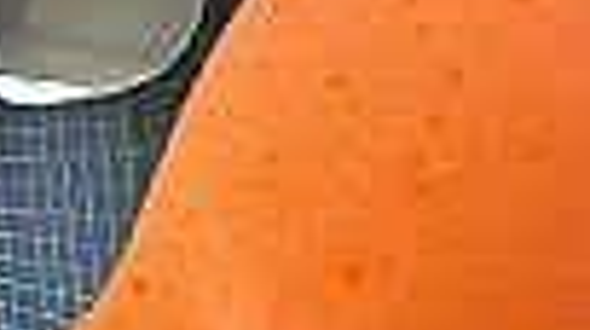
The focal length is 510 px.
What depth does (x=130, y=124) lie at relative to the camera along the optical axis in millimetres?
803

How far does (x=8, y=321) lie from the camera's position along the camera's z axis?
1.033 m

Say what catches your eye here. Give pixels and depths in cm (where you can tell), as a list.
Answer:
- floor [60, 222]: 91.3 cm
- orange-red sponge [448, 193]

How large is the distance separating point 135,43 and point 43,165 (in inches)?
15.54

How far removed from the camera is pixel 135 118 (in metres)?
0.796

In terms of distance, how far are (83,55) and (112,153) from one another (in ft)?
0.755

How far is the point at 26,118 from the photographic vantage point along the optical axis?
3.047ft

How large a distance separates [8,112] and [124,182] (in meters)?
0.333

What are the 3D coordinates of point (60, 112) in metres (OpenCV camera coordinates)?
(-0.422, -0.095, 0.879)

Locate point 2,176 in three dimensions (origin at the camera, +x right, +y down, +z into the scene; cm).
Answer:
(-60.3, 2.2, 98.5)

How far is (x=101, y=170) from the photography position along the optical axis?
2.774 ft

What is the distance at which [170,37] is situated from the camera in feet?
2.316

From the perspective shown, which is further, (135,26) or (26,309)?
(26,309)

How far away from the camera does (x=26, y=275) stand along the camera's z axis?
0.986 m

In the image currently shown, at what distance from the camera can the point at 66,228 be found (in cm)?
90.8

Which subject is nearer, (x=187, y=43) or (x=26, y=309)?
(x=187, y=43)

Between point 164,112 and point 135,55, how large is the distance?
0.108 m
